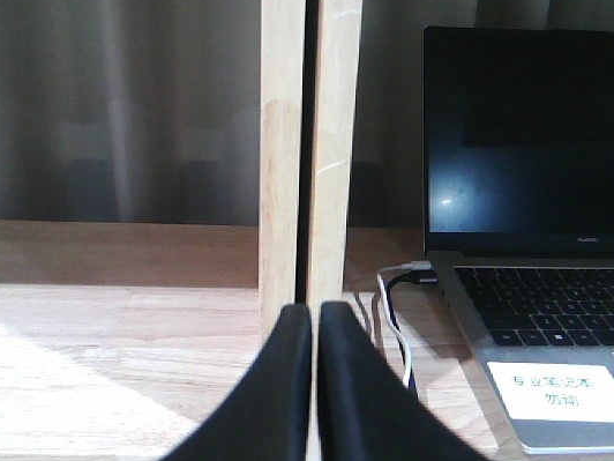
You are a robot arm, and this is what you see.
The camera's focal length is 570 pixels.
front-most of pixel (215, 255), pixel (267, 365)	Pixel (267, 365)
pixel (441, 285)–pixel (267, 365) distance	0.402 m
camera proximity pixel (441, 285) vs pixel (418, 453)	Pixel (418, 453)
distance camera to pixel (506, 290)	0.474 m
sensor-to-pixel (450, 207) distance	0.531 m
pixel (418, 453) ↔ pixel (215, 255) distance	0.466 m
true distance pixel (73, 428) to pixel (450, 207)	0.358 m
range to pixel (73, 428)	0.336 m
